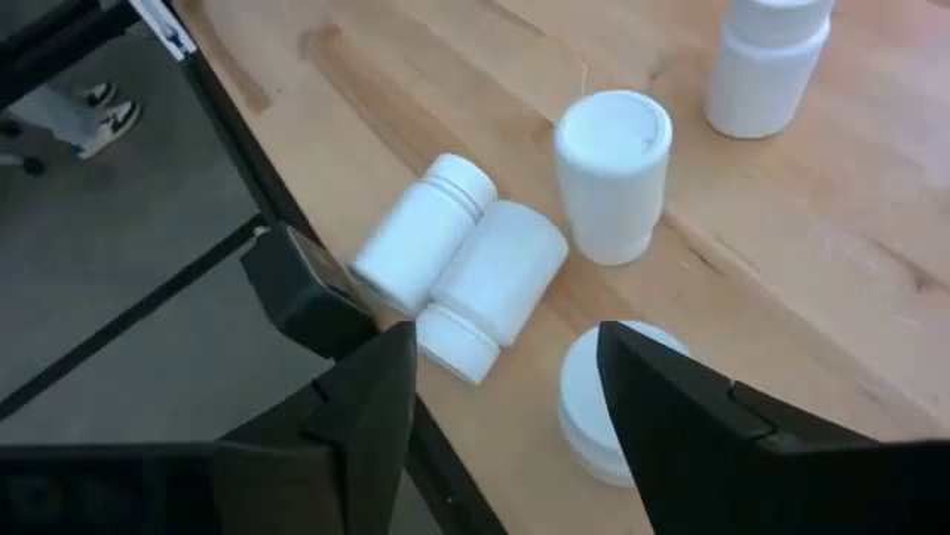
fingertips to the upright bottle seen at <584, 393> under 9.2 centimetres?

Yes.

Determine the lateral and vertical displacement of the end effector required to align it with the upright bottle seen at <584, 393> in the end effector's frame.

2.7 centimetres right; 3.8 centimetres down.

